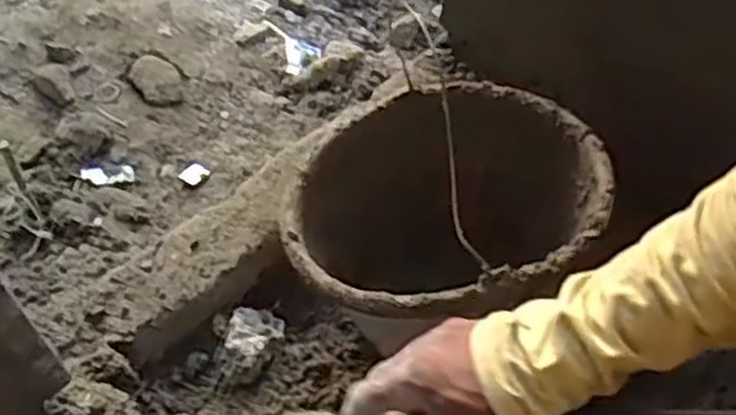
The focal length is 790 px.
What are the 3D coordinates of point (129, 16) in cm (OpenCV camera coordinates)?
(-32.8, -26.2, 108.2)

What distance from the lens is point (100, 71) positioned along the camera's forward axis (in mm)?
1022

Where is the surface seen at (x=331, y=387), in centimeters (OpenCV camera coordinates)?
(-3.7, 18.0, 79.3)

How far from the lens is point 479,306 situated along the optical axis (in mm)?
623

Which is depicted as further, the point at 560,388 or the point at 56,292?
the point at 56,292

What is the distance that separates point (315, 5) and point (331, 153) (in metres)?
0.517

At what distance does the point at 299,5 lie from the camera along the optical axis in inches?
46.78

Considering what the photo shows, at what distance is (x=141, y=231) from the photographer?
88.0 cm

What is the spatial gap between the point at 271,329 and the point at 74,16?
1.816ft

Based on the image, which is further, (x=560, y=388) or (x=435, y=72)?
(x=435, y=72)

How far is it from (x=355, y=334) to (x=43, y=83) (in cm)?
51.6

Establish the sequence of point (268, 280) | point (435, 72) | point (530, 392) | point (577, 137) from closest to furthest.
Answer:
point (530, 392), point (577, 137), point (268, 280), point (435, 72)

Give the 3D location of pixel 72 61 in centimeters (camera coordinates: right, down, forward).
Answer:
(-38.5, -19.1, 102.8)

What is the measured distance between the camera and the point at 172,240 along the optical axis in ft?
2.686

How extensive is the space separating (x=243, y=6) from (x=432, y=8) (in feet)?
0.930

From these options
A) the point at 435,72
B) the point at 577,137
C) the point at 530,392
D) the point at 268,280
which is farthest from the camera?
the point at 435,72

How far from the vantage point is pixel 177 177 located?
0.943 metres

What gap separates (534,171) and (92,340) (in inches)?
17.94

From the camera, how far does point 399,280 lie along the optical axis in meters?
0.881

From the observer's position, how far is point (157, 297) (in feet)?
2.546

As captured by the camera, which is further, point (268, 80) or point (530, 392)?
point (268, 80)

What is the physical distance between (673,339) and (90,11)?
911mm

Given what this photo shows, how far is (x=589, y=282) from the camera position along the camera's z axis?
48.9cm
